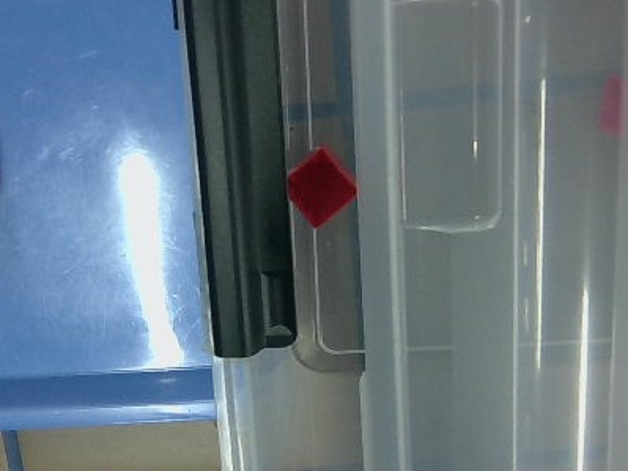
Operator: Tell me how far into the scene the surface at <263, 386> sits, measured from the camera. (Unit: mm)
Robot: approximately 288 millimeters
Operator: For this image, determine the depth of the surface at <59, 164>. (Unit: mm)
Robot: approximately 431 millimeters
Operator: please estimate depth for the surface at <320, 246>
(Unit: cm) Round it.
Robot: approximately 44 centimeters
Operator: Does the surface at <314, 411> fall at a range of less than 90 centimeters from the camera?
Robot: yes
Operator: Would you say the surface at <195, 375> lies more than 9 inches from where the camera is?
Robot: yes
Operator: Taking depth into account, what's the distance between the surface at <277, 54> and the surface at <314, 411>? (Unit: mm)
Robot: approximately 264 millimeters
